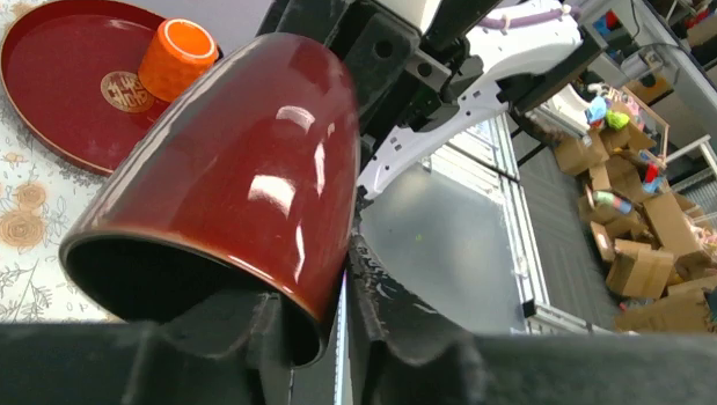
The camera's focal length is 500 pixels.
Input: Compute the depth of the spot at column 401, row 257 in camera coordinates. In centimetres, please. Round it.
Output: 80 centimetres.
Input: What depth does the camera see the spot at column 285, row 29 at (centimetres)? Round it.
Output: 19 centimetres.
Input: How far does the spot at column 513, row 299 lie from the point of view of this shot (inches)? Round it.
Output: 36 inches.
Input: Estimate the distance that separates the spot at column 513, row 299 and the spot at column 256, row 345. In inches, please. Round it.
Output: 36 inches.
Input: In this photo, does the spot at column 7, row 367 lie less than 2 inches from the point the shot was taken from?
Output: Yes.
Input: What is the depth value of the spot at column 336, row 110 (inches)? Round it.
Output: 6 inches.
